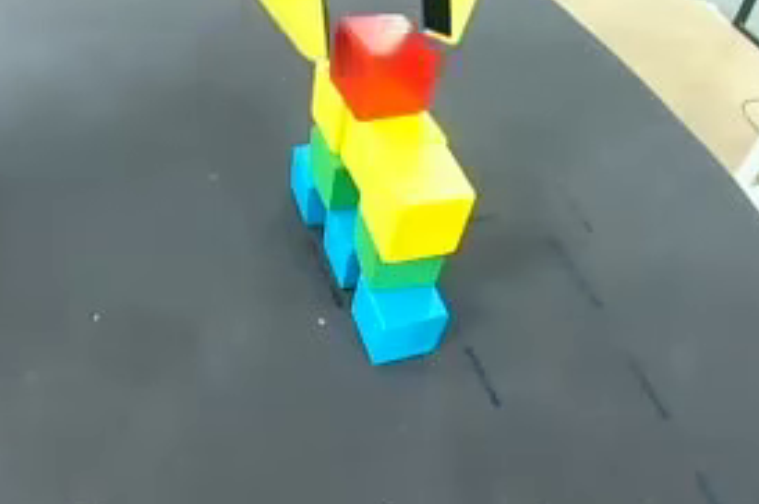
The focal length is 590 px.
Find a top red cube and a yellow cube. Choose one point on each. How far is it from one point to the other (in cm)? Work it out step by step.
Top red cube: at (383, 59), depth ≈ 19.0 cm
Yellow cube: at (419, 192), depth ≈ 19.2 cm
Difference across the image ≈ 5.0 cm
Depth difference = 19.2 - 19.0 = 0.2 cm
Distance = √(difference across the image² + depth difference²) = √(5.0² + 0.2²) = 5.0 cm
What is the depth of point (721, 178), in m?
0.368
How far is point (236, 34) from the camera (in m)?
0.398
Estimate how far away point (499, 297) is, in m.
0.284
